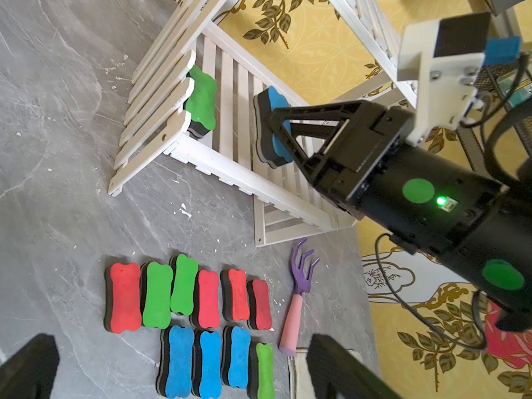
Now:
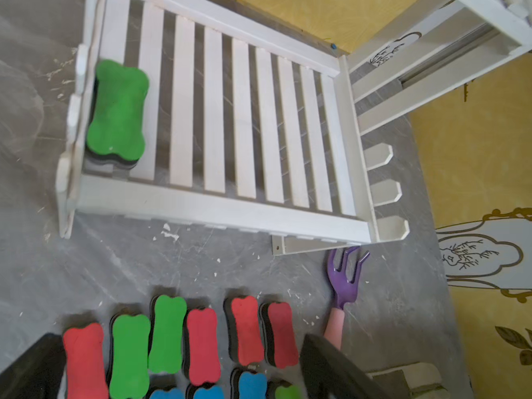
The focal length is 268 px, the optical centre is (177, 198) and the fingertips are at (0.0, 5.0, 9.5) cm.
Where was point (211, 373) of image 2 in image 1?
[214, 321]
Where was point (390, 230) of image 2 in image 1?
[345, 220]
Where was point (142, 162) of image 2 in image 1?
[205, 136]
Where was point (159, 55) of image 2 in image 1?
[213, 73]
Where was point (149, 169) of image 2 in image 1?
[209, 143]
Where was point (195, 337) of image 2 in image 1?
[203, 291]
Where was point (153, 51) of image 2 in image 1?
[210, 69]
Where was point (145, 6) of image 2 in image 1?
[205, 39]
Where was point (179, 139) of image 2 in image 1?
[224, 128]
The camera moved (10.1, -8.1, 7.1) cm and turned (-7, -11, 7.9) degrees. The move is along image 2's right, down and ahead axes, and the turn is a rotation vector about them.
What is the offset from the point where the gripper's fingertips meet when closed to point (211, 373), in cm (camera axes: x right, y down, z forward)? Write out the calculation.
Same point in image 1: (214, 321)
Lens distortion: small
With the camera's turn undone = (214, 321) rotated by (7, 11, -7.9) degrees = (280, 279)
Parallax in y = 279 - 373 = -94 px
Pixels from centre = 279 - 198 = 81 px
Depth = (focal length × move down - pixels from centre × move ahead) / parallax = (268 × (-8.1) - 81 × 7.1) / (-94) = (-2170.8 - 575.1) / (-94) = -2745.9 / (-94) = 29.2 cm
Right of the camera ≈ 3.7 cm
Down from the camera ≈ 17.9 cm
From the fingertips = (right, down, depth) - fingertips = (3.7, 17.9, 29.2) - (0.0, 5.0, 9.5) = (3.7, 12.9, 19.7) cm
Between the fingers? no
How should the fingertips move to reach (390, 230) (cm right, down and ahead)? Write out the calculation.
Same point in image 1: (345, 220)
Lens distortion: small
With the camera's turn undone = (345, 220) rotated by (7, 11, -7.9) degrees = (428, 157)
Parallax in y = 157 - 230 = -73 px
Pixels from centre = 157 - 198 = -41 px
Depth = (focal length × move down - pixels from centre × move ahead) / parallax = (268 × (-8.1) - (-41) × 7.1) / (-73) = (-2170.8 - (-291.1)) / (-73) = -1879.7 / (-73) = 25.7 cm
Right of the camera ≈ 20.4 cm
Down from the camera ≈ 2.9 cm
From the fingertips = (right, down, depth) - fingertips = (20.4, 2.9, 25.7) - (0.0, 5.0, 9.5) = (20.4, -2.1, 16.2) cm
Between the fingers? no
